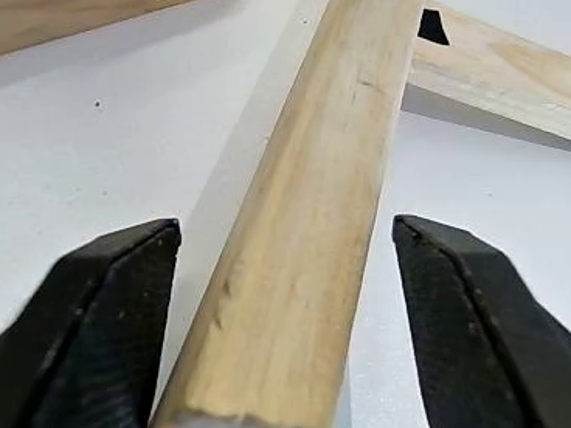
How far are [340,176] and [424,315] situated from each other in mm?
33

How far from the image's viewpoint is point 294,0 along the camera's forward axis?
17.6cm

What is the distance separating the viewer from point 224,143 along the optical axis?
0.138 m

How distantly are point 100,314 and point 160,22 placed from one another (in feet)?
0.396

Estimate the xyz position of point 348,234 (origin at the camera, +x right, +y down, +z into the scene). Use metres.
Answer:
(0.013, 0.004, 0.094)

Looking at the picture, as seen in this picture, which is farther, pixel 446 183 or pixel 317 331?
pixel 446 183

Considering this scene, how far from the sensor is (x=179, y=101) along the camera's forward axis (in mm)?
140

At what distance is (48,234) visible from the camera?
0.113 metres

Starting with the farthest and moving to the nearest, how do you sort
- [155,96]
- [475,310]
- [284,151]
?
[155,96] > [284,151] > [475,310]

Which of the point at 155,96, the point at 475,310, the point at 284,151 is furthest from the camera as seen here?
the point at 155,96

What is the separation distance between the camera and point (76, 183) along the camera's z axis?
4.72 inches

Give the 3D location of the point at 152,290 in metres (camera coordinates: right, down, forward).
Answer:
(-0.024, 0.014, 0.085)

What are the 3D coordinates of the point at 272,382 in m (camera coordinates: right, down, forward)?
(-0.002, 0.027, 0.075)

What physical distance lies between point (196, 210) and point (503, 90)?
110 mm

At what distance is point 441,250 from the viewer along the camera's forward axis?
0.077 meters

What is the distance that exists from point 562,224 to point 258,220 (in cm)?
11.4

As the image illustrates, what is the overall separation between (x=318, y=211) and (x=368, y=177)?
0.054 feet

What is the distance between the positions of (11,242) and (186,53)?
0.078 m

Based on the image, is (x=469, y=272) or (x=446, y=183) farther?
(x=446, y=183)

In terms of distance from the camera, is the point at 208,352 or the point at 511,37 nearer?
the point at 208,352

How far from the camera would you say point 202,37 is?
15.4 cm

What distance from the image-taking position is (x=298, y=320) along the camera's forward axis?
81 mm

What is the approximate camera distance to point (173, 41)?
15.0 centimetres
